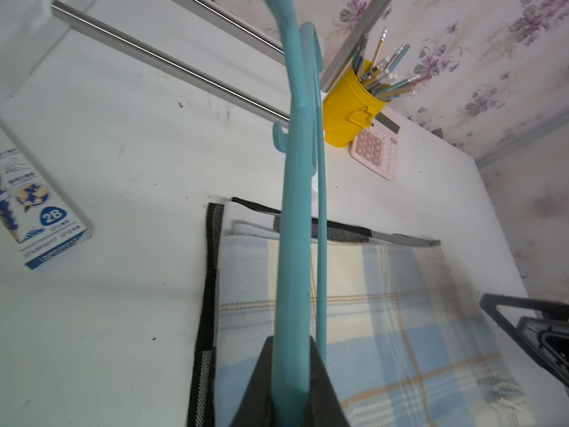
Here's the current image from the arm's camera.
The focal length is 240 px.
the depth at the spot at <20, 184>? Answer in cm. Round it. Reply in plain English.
22 centimetres from the camera.
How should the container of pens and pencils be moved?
Keep it upright so nothing spills
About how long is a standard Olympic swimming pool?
50 metres
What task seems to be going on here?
Possibly handling or folding cloth
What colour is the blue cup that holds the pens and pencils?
Yellow
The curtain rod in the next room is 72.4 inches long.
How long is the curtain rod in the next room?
72.4 inches
